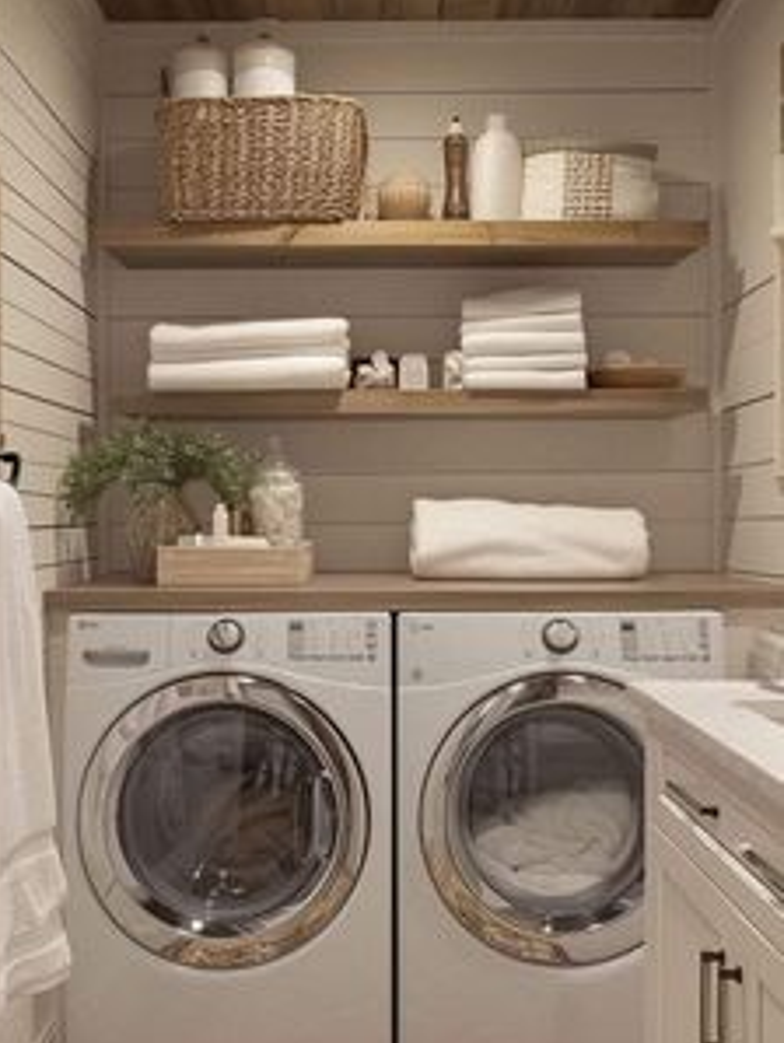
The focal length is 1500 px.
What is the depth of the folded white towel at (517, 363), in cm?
337.7
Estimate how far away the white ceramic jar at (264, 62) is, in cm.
331.2
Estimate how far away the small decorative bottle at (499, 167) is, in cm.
339.1
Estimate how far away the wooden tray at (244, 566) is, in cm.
309.2
